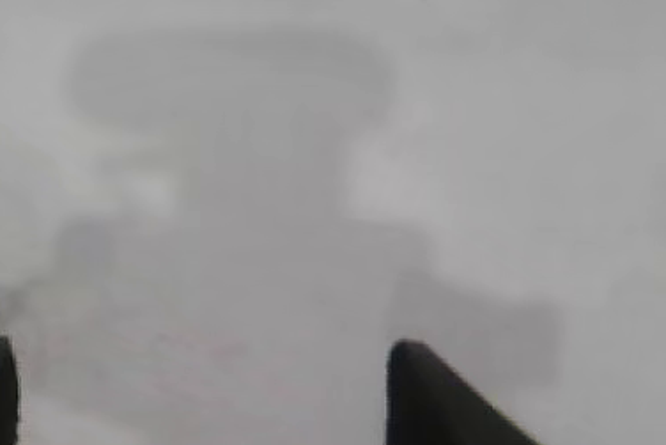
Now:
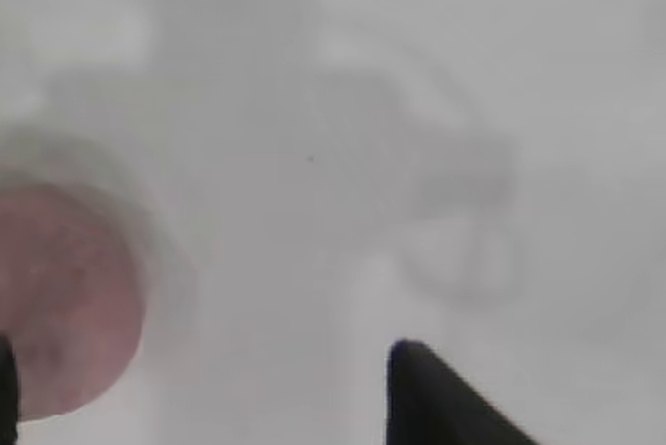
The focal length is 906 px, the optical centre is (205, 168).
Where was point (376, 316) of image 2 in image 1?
out of view
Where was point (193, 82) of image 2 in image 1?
[191, 437]
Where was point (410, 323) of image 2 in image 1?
out of view
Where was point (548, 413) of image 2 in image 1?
out of view
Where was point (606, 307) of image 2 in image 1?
out of view
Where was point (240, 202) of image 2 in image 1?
out of view
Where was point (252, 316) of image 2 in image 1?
out of view
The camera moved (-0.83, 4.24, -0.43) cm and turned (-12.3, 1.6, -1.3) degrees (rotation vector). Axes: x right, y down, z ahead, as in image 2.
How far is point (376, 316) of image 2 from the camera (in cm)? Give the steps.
In image 1: out of view, so can't triangulate
Depth by eye ≈ 26.9 cm
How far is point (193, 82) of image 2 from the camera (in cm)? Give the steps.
In image 1: (191, 437)
Lens distortion: small
Corrected for the turn = (191, 437) rotated by (12.3, -1.6, 1.3) degrees = (163, 235)
Parallax in y = 235 − 82 = 153 px
Pixels from centre = 235 − 168 = 67 px
Depth = (focal length × move down − pixels from centre × move ahead) ÷ parallax = (906 × 4.24 − 67 × (-0.43)) ÷ 153 = (3841.44 − (-28.81)) ÷ 153 = 3870.25 ÷ 153 = 25.3 cm
